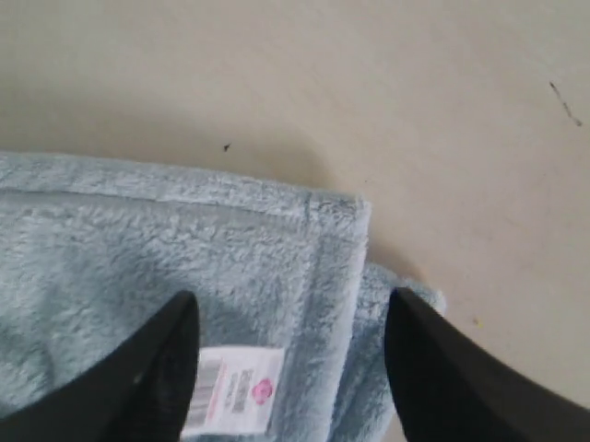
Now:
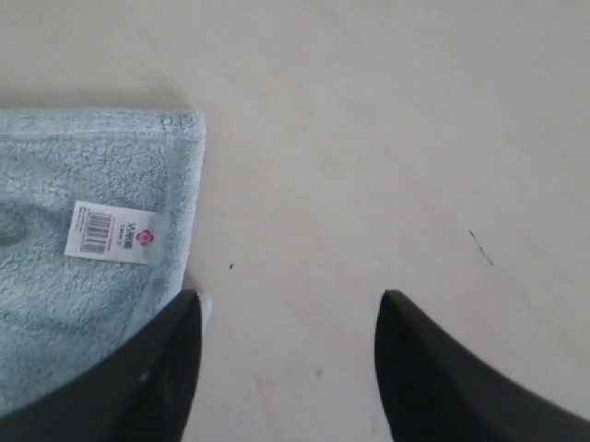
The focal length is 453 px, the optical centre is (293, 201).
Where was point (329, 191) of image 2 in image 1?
[353, 39]
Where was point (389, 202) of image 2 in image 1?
[438, 50]
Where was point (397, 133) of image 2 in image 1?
out of view
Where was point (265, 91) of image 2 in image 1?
out of view
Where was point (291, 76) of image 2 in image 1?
out of view
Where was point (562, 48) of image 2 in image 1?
out of view
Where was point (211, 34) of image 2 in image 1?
out of view
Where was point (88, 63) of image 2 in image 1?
out of view
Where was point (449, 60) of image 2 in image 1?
out of view
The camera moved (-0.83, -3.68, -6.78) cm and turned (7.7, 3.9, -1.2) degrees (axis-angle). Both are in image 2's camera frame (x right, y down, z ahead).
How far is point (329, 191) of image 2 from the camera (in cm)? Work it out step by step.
Match in image 1: (353, 39)
Lens distortion: small
With the camera's turn undone = (353, 39) rotated by (-7.7, -3.9, 1.2) degrees = (323, 107)
Disparity in y = 107 - 191 = -84 px
Pixels from centre = 107 - 201 = -94 px
Depth = (focal length * move down - pixels from centre * move ahead) / disparity = (453 * (-3.68) - (-94) * (-6.78)) / (-84) = (-1667.04 - 637.32) / (-84) = -2304.36 / (-84) = 27.4 cm
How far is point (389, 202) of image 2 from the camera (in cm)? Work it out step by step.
Match in image 1: (438, 50)
Lens distortion: small
With the camera's turn undone = (438, 50) rotated by (-7.7, -3.9, 1.2) degrees = (403, 120)
Disparity in y = 120 - 202 = -82 px
Pixels from centre = 120 - 201 = -81 px
Depth = (focal length * move down - pixels from centre * move ahead) / disparity = (453 * (-3.68) - (-81) * (-6.78)) / (-82) = (-1667.04 - 549.18) / (-82) = -2216.22 / (-82) = 27.0 cm
